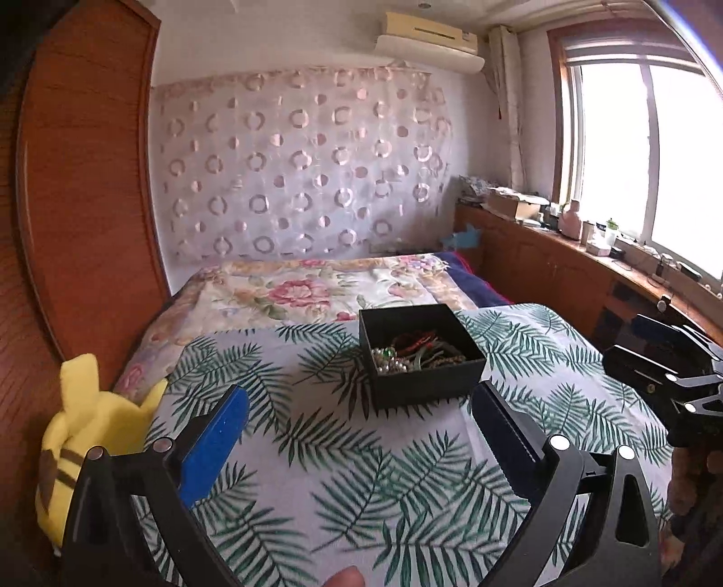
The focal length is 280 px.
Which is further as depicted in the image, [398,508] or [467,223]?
[467,223]

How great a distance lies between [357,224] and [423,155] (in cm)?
79.1

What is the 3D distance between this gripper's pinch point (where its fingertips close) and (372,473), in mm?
158

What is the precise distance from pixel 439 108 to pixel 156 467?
2487mm

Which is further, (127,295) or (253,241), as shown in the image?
(253,241)

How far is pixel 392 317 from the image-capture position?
1.258 ft

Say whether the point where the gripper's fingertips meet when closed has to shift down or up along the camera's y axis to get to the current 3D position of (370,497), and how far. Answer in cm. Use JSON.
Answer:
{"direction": "down", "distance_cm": 13.6}

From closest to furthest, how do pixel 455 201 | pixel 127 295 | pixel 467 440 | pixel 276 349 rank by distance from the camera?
pixel 467 440 → pixel 276 349 → pixel 127 295 → pixel 455 201

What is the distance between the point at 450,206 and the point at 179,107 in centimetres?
240.4

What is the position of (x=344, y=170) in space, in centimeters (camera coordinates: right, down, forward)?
(-12.9, -102.5, 191.4)

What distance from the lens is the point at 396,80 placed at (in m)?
1.608

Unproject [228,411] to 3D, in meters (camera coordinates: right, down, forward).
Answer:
(-0.050, 0.039, 0.091)

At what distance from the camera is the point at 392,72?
1568mm

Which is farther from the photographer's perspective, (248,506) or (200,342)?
(200,342)

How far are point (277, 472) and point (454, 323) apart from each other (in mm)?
282

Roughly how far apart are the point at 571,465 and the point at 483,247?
2107 millimetres

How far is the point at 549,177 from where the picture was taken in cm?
156.1

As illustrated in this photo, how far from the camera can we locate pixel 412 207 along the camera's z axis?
84.05 inches

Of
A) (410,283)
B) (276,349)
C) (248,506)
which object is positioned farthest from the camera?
(410,283)

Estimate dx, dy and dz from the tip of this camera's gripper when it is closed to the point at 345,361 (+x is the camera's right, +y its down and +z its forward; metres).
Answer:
(-0.022, 0.039, 0.241)

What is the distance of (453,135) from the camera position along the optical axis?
1908mm

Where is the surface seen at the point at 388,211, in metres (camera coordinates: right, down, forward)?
(0.220, -0.767, 2.125)

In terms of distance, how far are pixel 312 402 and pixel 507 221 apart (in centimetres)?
182.1

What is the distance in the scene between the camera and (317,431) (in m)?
0.272

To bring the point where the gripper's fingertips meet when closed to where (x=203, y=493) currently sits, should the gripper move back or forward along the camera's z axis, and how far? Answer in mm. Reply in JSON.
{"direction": "back", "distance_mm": 68}

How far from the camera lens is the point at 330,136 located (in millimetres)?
1762

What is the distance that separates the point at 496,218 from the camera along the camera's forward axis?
1.733 metres
